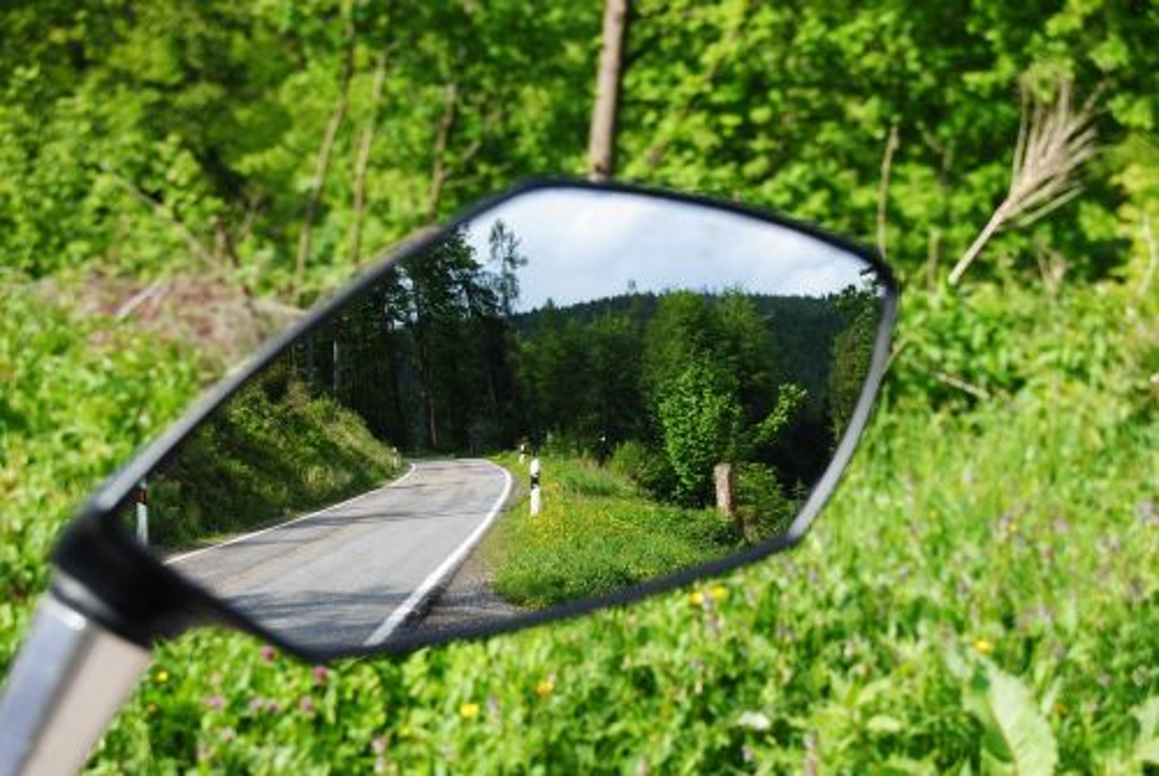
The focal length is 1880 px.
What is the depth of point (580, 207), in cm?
36.2
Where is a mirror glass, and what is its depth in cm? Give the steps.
Location: (527, 418)
Opposite edges: (158, 550), (881, 293)
Size in the image = √((881 - 158)² + (550 - 293)²) = 767 px
Actual size ≈ 15.5 cm
Depth = focal length × actual size / size in the image = 1880 × 15.5 / 767 = 38.0 cm
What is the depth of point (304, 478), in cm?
35.1
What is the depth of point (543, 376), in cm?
39.8
